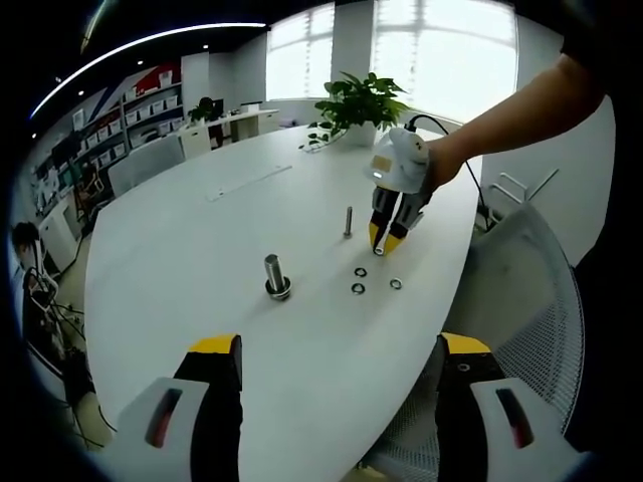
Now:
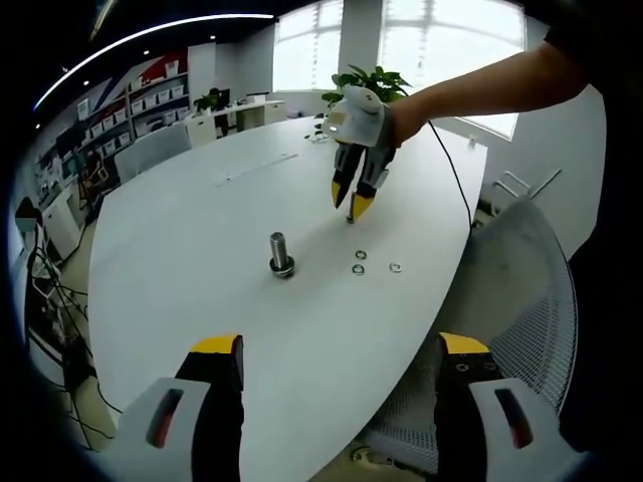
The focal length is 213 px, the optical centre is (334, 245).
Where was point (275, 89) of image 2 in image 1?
[269, 98]
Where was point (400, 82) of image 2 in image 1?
[394, 88]
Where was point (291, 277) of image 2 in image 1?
[288, 299]
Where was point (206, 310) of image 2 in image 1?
[203, 334]
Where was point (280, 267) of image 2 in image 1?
[277, 290]
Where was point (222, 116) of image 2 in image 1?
[216, 127]
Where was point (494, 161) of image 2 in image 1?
[490, 164]
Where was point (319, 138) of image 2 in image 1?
[314, 147]
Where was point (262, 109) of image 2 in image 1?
[256, 119]
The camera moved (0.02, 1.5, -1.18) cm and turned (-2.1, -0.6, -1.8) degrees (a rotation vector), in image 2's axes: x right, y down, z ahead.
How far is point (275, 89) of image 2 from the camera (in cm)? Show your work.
Same point in image 1: (269, 98)
Lens distortion: too large to triangulate
Estimated depth ≈ 315.9 cm
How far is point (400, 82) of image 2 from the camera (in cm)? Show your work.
Same point in image 1: (394, 88)
Lens distortion: too large to triangulate
Estimated depth ≈ 69.7 cm
